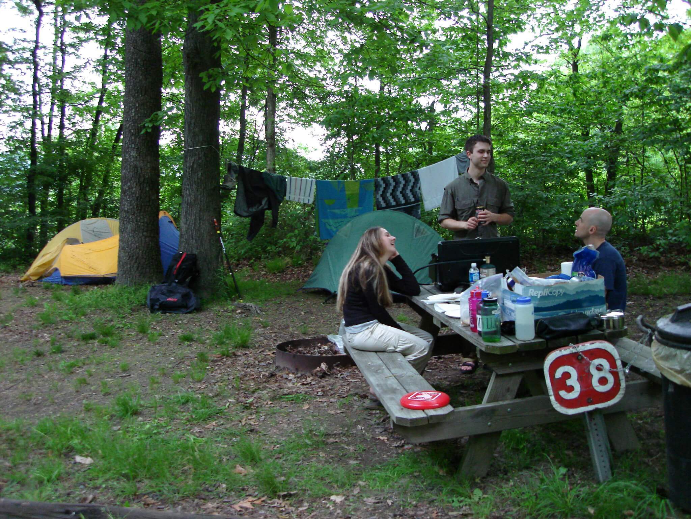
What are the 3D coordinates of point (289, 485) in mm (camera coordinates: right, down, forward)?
(-289, 1167, 2801)

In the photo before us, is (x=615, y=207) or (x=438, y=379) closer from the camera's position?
(x=438, y=379)

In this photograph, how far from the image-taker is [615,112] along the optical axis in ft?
33.6

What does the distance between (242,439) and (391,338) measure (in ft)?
3.68

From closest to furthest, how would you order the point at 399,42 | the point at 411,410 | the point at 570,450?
the point at 411,410 → the point at 570,450 → the point at 399,42

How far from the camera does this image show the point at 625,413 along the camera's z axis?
9.43ft

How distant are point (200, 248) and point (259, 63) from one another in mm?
3091

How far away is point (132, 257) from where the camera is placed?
762 cm

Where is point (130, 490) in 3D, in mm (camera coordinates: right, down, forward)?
(-1094, 1173, 2750)

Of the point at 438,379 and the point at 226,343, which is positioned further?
the point at 226,343

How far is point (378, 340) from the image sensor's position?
11.6 ft

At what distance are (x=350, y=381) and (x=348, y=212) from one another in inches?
163

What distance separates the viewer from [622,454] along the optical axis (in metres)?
2.87

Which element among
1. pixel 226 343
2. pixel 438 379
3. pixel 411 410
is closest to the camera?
pixel 411 410

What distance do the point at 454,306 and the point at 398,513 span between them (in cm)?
130

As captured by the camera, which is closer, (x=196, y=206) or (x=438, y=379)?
(x=438, y=379)

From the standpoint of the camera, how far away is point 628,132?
9.40 meters

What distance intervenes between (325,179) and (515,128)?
13.2 ft

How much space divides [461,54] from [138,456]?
7733 millimetres

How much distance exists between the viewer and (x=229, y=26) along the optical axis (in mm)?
6043

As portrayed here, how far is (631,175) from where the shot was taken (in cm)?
1004

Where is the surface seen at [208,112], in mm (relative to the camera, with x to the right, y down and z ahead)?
(-1812, -1946, 7172)

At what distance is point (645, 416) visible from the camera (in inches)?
132
